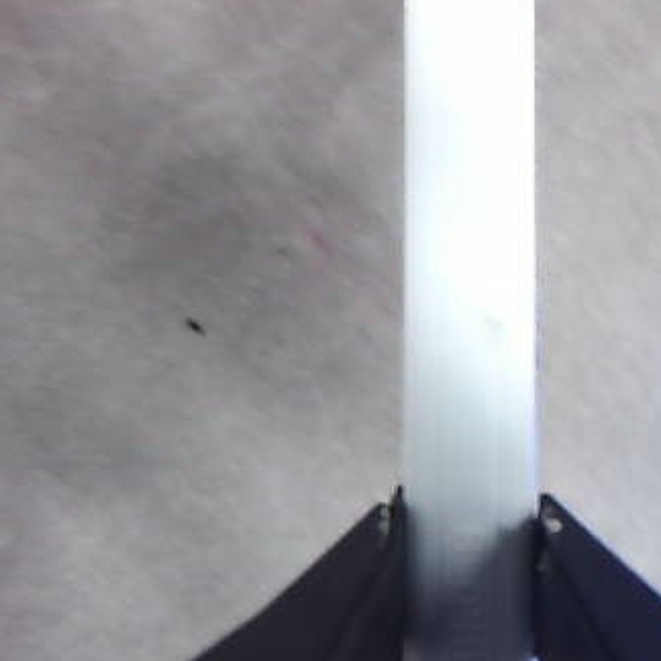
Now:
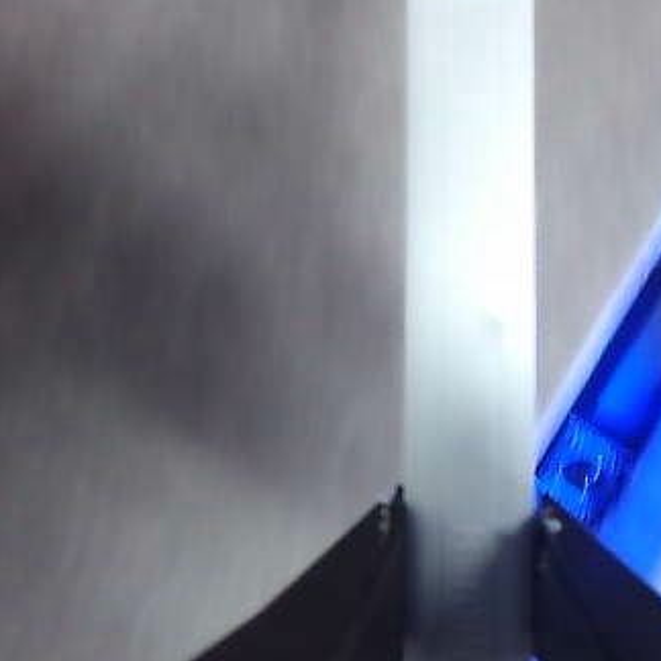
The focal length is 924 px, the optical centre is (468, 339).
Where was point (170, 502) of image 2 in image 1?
hidden
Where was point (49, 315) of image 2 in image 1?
hidden
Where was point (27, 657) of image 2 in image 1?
hidden
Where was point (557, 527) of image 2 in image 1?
on the gripper
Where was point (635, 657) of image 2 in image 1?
on the gripper
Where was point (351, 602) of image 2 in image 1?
on the gripper
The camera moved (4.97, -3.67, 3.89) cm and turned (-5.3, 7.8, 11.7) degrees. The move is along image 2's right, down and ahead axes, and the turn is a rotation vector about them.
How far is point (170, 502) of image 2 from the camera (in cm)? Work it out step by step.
In image 1: hidden, so can't triangulate
Estimated depth ~ 22.2 cm
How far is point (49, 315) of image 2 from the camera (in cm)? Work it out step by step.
In image 1: hidden, so can't triangulate
Estimated depth ~ 22.2 cm
